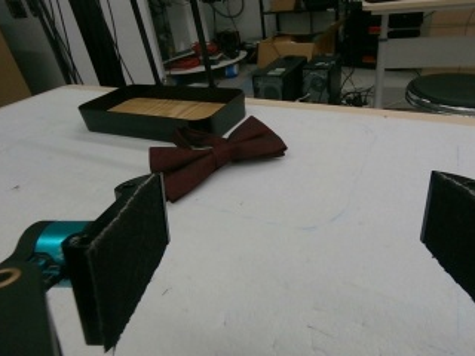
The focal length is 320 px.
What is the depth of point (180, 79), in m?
2.872
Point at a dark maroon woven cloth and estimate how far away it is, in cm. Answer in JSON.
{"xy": [187, 162], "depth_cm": 27.7}
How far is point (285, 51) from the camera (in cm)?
256.4
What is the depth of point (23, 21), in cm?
191.2
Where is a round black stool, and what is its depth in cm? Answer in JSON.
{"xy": [474, 95], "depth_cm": 94.1}
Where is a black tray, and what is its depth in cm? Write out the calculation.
Pixel: (137, 125)
Edges: (79, 109), (242, 116)
Size in pixels = √((242 - 79)² + (116 - 109)²) = 163 px
True size ≈ 20.1 cm
Depth = focal length · true size / size in pixels = 320 · 20.1 / 163 = 39.5 cm
